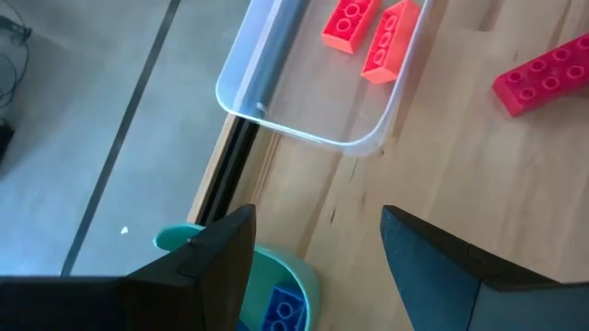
> Assuming x increases rightward, does the orange block at (389, 45) have a smaller x-coordinate than the image's centre pixel?
no
> Dragging the red block at (553, 74) to the left in the image: toward the centre or away from the centre?
toward the centre
> Would a rightward swipe starting at the red block at (553, 74), as seen by the camera, head toward the orange block at (389, 45)?
no
> If the items were listed from top to bottom as they appear in the image, would the blue block at (285, 317) come before the orange block at (389, 45)?
no
